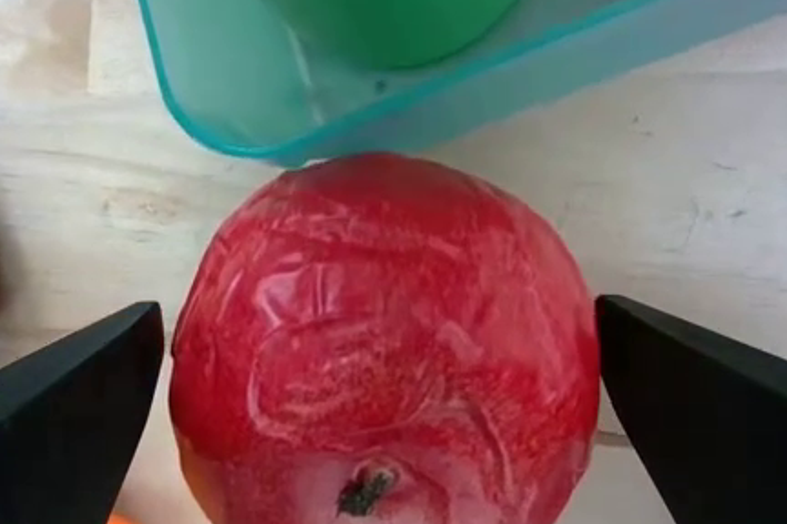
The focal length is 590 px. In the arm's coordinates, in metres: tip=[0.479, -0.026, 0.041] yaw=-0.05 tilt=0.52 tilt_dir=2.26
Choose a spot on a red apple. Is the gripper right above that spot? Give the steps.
Red apple: pixel (385, 361)
Spot straight below the gripper: (392, 334)
Gap right in the image ≈ 0.008 m
Gap up in the image ≈ 0.001 m
Image right, in the arm's axes = (cos(yaw), sin(yaw)) = (cos(-0.05), sin(-0.05)) = (0.999, -0.050)
Image up, in the arm's axes = (-sin(yaw), cos(yaw)) = (0.050, 0.999)
Move = gap right · image right + gap up · image up = 0.008 · (0.999, -0.050) + 0.001 · (0.050, 0.999) = (0.008, 0.001) m
Target = tip + move = (0.479, -0.026) + (0.008, 0.001) = (0.487, -0.025) m
Distance to move = √(0.008² + 0.001²) = 0.008 m
Lined up (within 0.02 m)? 0.008 < 0.02, so yes
